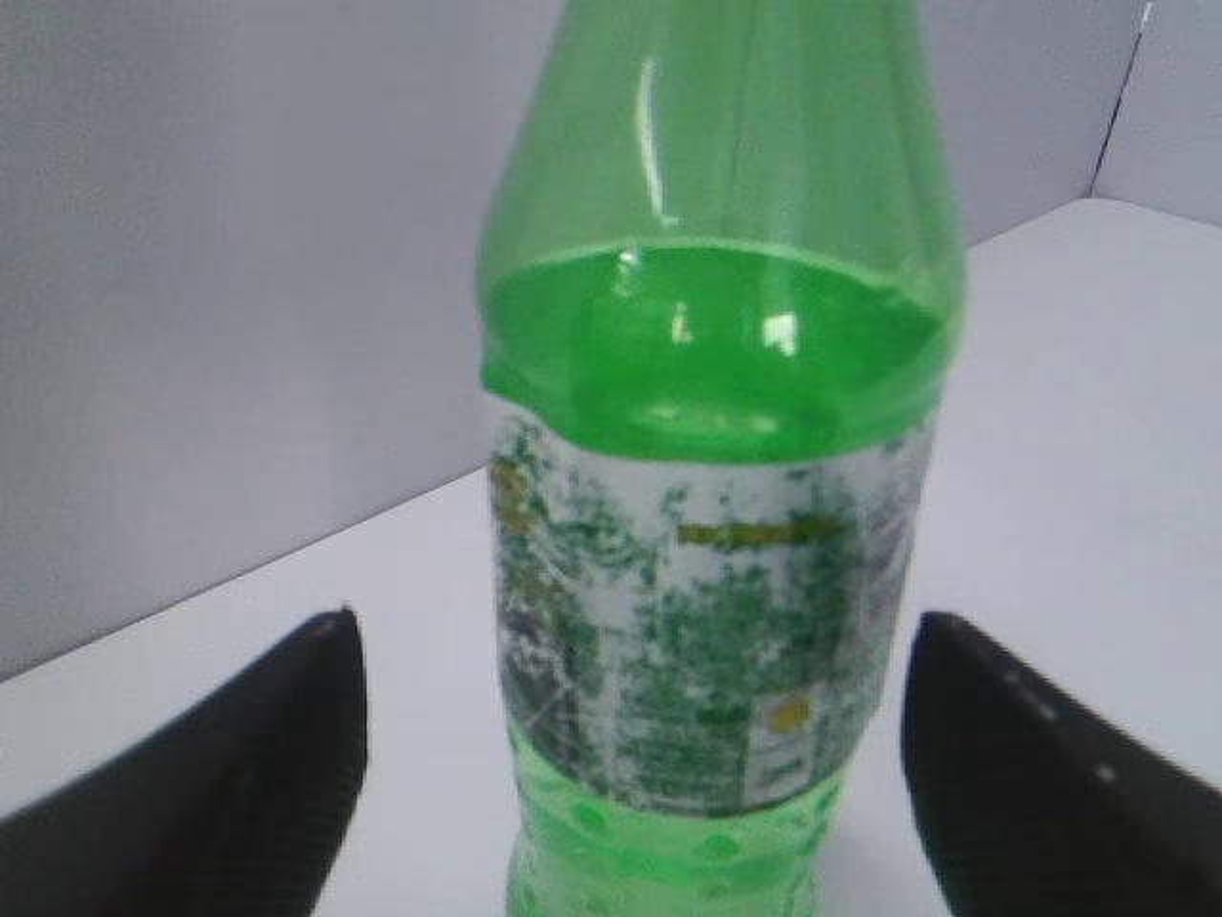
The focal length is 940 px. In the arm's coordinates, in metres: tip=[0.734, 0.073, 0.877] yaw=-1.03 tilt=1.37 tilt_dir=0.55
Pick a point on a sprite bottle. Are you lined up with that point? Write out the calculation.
Sprite bottle: pixel (711, 480)
Going straight down, the gripper lands at: (628, 674)
Offset right in the image ≈ 0.010 m
Offset up in the image ≈ 0.000 m
Image right, in the arm's axes = (cos(yaw), sin(yaw)) = (cos(-1.03), sin(-1.03)) = (0.515, -0.857)
Image up, in the arm's axes = (-sin(yaw), cos(yaw)) = (0.857, 0.515)
Move = offset right * image right + offset up * image up = 0.010 * (0.515, -0.857) + 0.000 * (0.857, 0.515) = (0.005, -0.009) m
New position = tip + move = (0.734, 0.073) + (0.005, -0.009) = (0.739, 0.064) m
Length of the move = sqrt(0.005^2 + (-0.009)^2) = 0.010 m
Lined up (within 0.02 m)? 0.010 < 0.02, so yes
